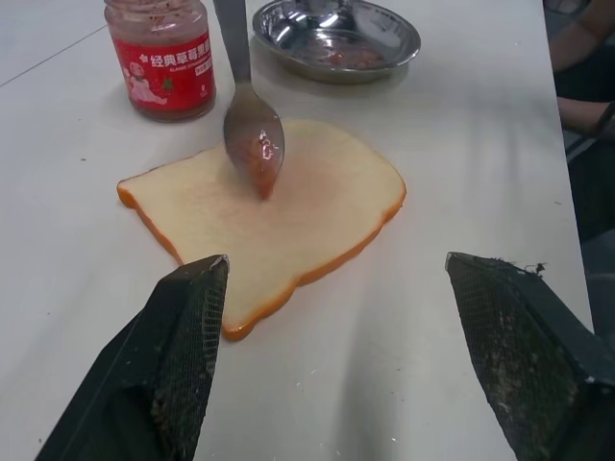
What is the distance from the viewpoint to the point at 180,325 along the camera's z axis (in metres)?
0.07

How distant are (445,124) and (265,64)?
15.1 centimetres

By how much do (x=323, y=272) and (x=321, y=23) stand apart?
0.880ft

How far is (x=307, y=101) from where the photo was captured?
0.28 metres

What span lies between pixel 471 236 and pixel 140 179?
18.1 cm

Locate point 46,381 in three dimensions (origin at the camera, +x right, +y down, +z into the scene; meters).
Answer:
(-0.100, 0.057, 0.144)

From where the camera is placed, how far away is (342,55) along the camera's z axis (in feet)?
1.07

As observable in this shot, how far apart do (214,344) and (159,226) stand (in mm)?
110

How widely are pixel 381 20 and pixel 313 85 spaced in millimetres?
106

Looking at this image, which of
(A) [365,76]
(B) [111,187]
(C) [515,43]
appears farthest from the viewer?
(C) [515,43]

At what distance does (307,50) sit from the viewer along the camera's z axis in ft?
1.07

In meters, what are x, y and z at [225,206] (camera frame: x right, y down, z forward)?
(-0.042, -0.014, 0.194)

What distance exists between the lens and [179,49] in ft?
0.71

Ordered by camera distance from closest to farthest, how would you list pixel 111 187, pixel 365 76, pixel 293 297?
1. pixel 293 297
2. pixel 111 187
3. pixel 365 76

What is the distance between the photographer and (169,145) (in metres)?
0.24

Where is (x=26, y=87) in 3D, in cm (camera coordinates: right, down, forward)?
(-19.8, -10.4, 26.5)

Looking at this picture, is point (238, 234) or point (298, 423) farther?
point (238, 234)

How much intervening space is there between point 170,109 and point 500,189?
0.21 metres

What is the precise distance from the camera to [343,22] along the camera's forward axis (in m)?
0.35

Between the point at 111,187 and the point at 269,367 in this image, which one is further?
the point at 111,187

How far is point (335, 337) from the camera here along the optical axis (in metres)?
0.17

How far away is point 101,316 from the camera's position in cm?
16.3

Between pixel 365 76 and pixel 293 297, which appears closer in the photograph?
pixel 293 297
